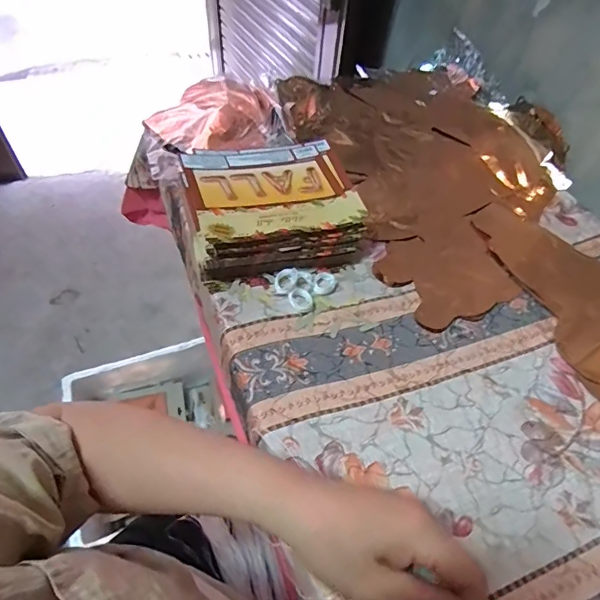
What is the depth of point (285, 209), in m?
0.533
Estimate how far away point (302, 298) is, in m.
0.520
